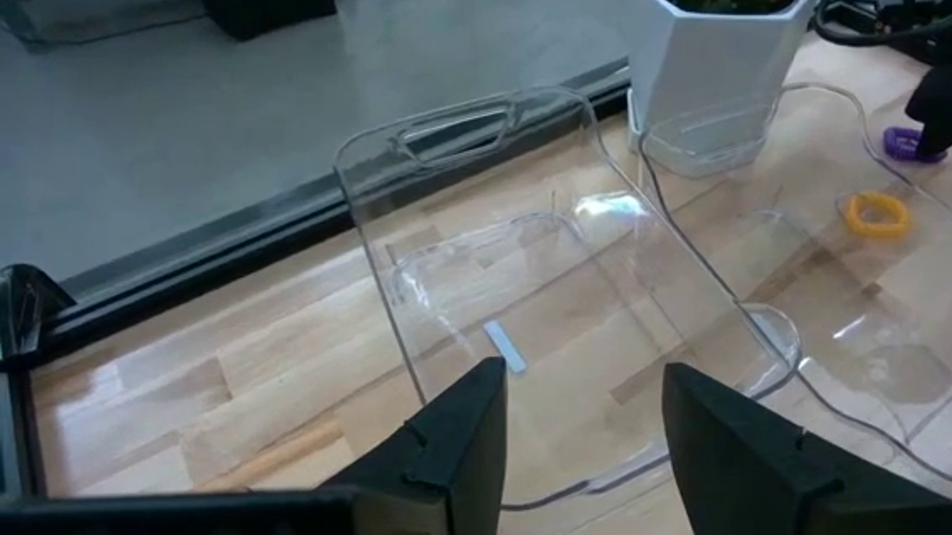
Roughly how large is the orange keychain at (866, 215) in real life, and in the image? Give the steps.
Real span ≈ 5.3 cm
Edge pixels: (843, 215), (909, 215)
Apparent span = 909 − 843 = 66 px
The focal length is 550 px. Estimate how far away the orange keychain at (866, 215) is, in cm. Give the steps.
Depth = focal length × real span ÷ apparent span = 550 × 5.3 ÷ 66 = 44.2 cm
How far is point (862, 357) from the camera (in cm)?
36.6
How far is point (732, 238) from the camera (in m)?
0.43
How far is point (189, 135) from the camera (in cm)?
193.1
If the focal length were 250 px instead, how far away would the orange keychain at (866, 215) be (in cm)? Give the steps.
Depth = focal length × real span ÷ apparent span = 250 × 5.3 ÷ 66 = 20.1 cm
